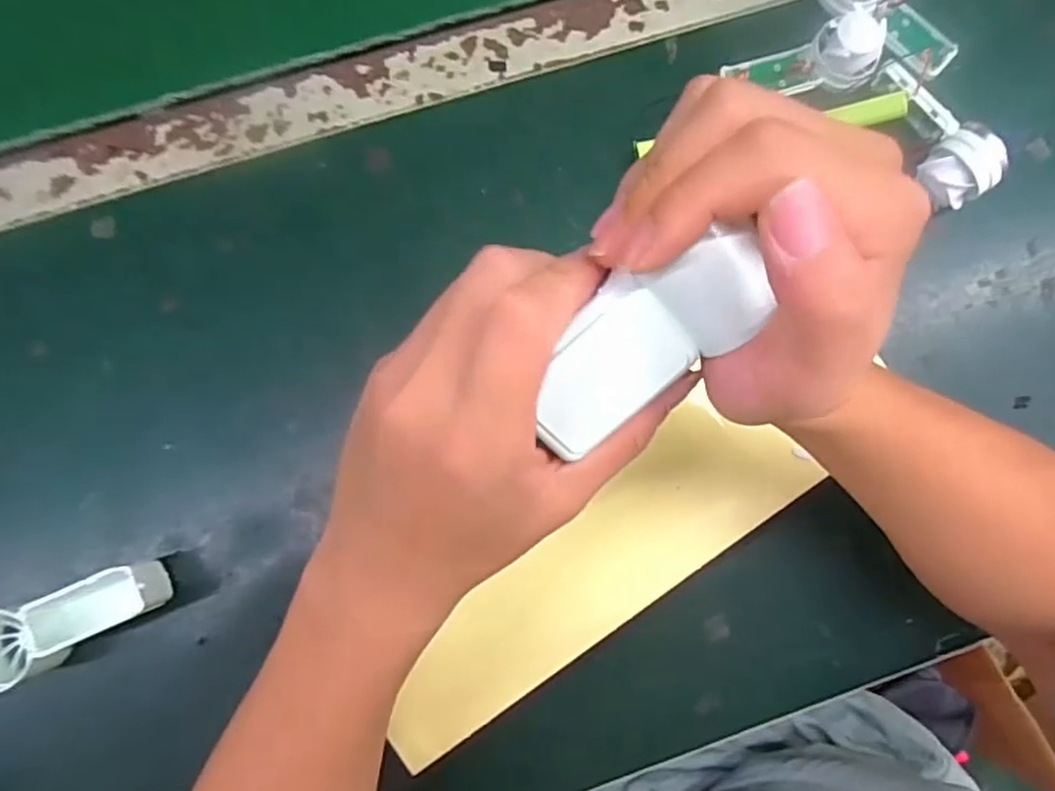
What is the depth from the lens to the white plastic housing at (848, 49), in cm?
38.4
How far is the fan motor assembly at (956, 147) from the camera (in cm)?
38.5
